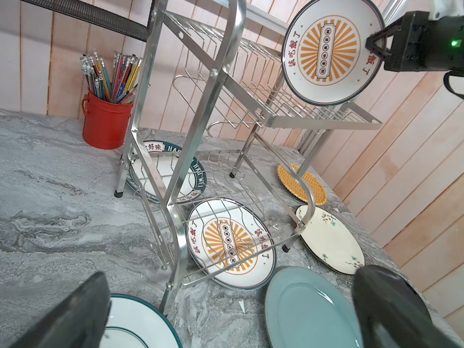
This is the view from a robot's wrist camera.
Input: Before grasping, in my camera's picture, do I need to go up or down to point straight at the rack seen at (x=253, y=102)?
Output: up
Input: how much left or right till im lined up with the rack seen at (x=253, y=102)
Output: right: 2.4 centimetres
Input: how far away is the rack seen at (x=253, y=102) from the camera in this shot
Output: approx. 23.0 centimetres
